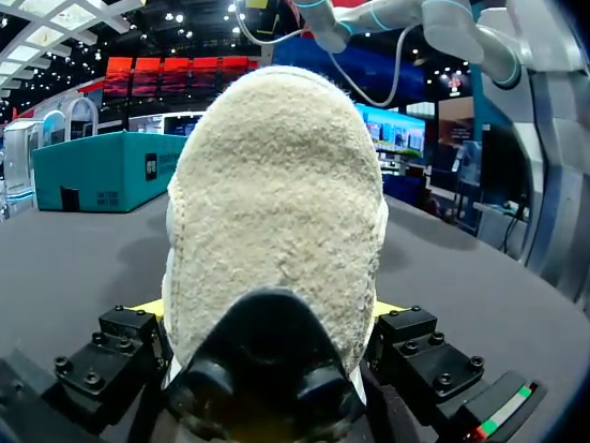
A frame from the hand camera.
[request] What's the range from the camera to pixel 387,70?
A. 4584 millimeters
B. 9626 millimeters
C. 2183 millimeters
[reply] C.
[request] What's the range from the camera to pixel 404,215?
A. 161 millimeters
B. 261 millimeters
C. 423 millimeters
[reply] C.
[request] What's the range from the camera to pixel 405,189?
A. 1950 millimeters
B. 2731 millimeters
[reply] B.
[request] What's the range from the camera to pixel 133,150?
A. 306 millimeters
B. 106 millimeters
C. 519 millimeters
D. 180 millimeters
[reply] A.
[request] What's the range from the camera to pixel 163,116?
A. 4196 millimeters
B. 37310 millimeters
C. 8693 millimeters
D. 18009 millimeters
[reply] A.
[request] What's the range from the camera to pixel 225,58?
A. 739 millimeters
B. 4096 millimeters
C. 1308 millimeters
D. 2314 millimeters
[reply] B.
